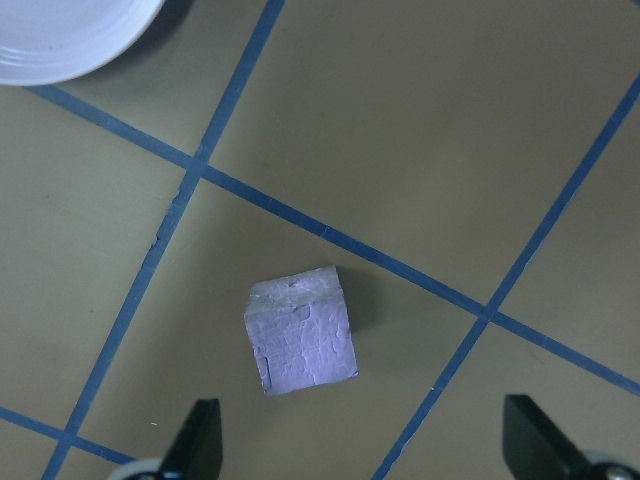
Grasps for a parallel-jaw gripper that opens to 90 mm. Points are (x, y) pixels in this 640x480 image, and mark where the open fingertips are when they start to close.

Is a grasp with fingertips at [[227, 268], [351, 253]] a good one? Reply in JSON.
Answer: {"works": false, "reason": "slips"}

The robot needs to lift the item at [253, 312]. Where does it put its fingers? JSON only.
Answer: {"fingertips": [[242, 338], [362, 312]]}

